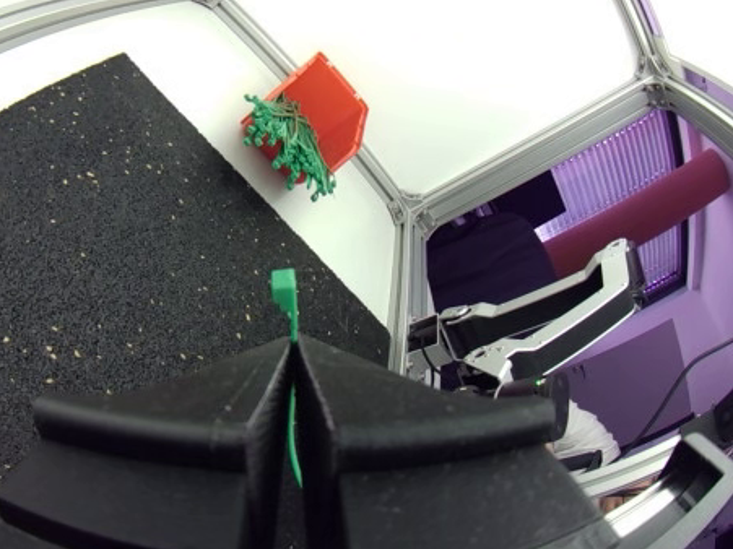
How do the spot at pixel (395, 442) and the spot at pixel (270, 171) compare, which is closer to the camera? spot at pixel (395, 442)
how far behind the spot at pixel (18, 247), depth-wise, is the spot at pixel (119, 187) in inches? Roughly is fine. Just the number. 4
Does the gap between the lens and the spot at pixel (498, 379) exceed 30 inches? nope
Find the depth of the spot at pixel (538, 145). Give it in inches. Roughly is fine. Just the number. 29
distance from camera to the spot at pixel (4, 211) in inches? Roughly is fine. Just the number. 7
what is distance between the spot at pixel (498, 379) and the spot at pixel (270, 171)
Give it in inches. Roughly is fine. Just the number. 16
